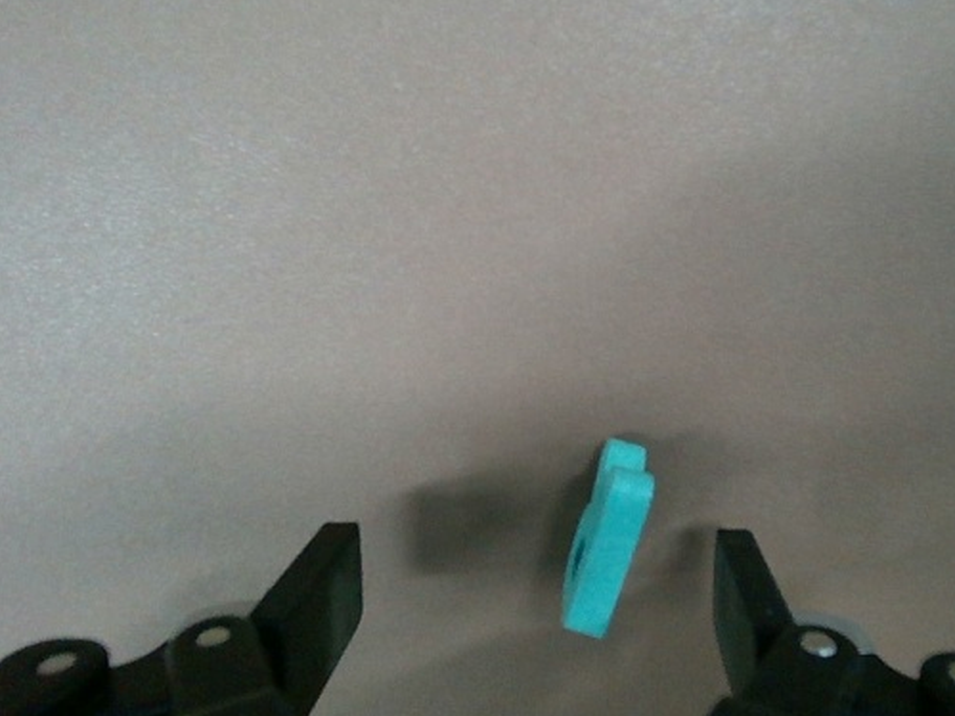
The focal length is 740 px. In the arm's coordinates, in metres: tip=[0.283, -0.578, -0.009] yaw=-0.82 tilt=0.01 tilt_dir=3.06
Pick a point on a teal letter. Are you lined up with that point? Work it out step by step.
Teal letter: pixel (609, 538)
Spot straight below the gripper: (537, 575)
Error right in the picture ≈ 0.016 m
Error up in the picture ≈ 0.020 m
Picture right, in the arm's axes = (cos(yaw), sin(yaw)) = (cos(-0.82), sin(-0.82)) = (0.682, -0.731)
Picture up, in the arm's axes = (-sin(yaw), cos(yaw)) = (0.731, 0.682)
Move = error right * picture right + error up * picture up = 0.016 * (0.682, -0.731) + 0.020 * (0.731, 0.682) = (0.026, 0.002) m
New position = tip + move = (0.283, -0.578) + (0.026, 0.002) = (0.309, -0.576) m
Length of the move = sqrt(0.026^2 + 0.002^2) = 0.026 m
Lined up (within 0.02 m)? 0.026 >= 0.02, so no
